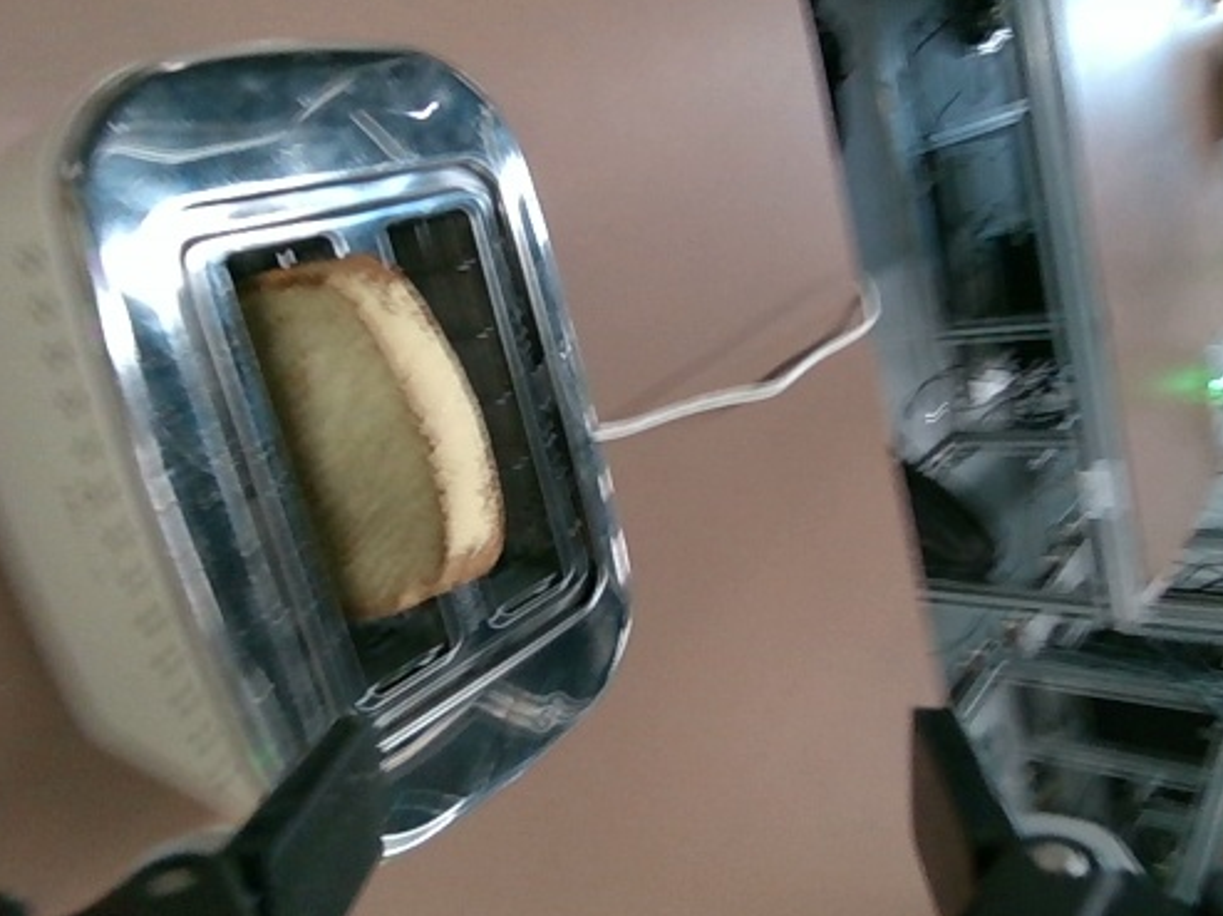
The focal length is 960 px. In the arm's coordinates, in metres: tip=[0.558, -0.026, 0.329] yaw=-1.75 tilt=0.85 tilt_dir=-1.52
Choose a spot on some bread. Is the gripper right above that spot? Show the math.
Bread: pixel (368, 386)
Spot straight below the gripper: (264, 625)
Error right in the picture: about 0.016 m
Error up in the picture: about 0.066 m
Picture right, in the arm's axes = (cos(yaw), sin(yaw)) = (cos(-1.75), sin(-1.75)) = (-0.178, -0.984)
Picture up, in the arm's axes = (-sin(yaw), cos(yaw)) = (0.984, -0.178)
Move = error right * picture right + error up * picture up = 0.016 * (-0.178, -0.984) + 0.066 * (0.984, -0.178) = (0.062, -0.027) m
New position = tip + move = (0.558, -0.026) + (0.062, -0.027) = (0.620, -0.053) m
Length of the move = sqrt(0.062^2 + (-0.027)^2) = 0.068 m
Lined up (within 0.02 m)? 0.068 >= 0.02, so no
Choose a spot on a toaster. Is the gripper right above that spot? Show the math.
Toaster: pixel (88, 266)
Spot straight below the gripper: (264, 625)
Error right in the picture: about -0.045 m
Error up in the picture: about 0.096 m
Picture right, in the arm's axes = (cos(yaw), sin(yaw)) = (cos(-1.75), sin(-1.75)) = (-0.178, -0.984)
Picture up, in the arm's axes = (-sin(yaw), cos(yaw)) = (0.984, -0.178)
Move = error right * picture right + error up * picture up = -0.045 * (-0.178, -0.984) + 0.096 * (0.984, -0.178) = (0.102, 0.027) m
New position = tip + move = (0.558, -0.026) + (0.102, 0.027) = (0.660, 0.001) m
Length of the move = sqrt(0.102^2 + 0.027^2) = 0.106 m
Lined up (within 0.02 m)? 0.106 >= 0.02, so no
